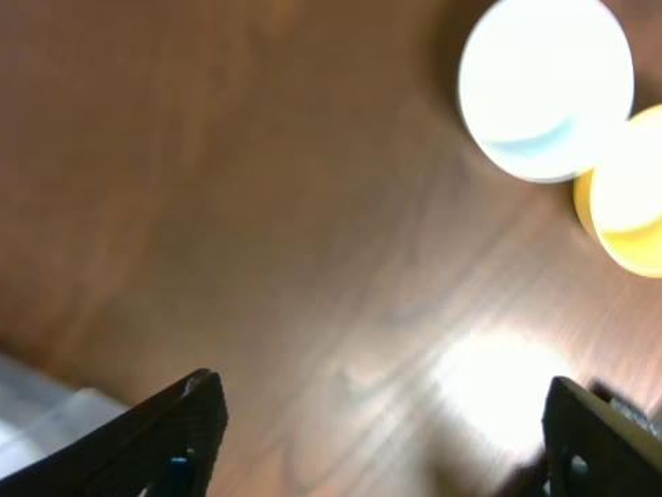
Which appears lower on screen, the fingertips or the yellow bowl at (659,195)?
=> the fingertips
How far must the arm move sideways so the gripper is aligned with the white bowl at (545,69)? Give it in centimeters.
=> right: 12
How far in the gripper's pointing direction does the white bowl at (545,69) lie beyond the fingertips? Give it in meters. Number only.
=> 0.28
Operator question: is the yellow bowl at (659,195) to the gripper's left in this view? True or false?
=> false
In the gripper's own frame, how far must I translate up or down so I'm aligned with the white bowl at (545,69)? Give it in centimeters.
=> up: 5
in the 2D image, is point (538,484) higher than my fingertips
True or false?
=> false
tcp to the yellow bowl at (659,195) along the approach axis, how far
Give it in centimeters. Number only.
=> 28
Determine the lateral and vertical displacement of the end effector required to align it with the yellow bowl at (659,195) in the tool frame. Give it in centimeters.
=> right: 23, down: 4
